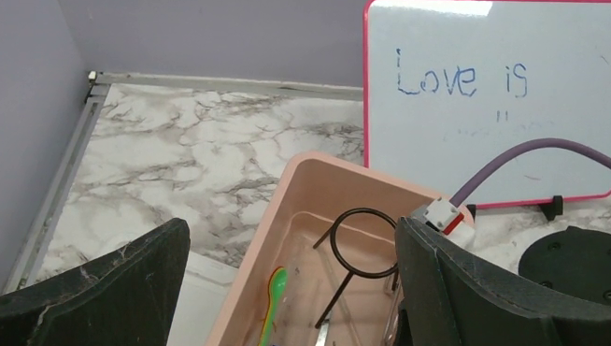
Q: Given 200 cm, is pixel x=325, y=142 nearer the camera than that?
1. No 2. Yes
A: 2.
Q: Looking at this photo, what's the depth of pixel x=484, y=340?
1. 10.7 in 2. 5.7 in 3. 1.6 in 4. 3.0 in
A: 4.
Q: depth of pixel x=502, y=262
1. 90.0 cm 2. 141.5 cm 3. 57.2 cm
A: 3.
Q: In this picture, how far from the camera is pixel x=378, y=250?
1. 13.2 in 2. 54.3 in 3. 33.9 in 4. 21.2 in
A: 4.
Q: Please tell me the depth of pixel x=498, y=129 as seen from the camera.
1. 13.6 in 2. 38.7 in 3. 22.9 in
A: 3.
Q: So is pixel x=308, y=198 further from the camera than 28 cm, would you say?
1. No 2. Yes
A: 2.
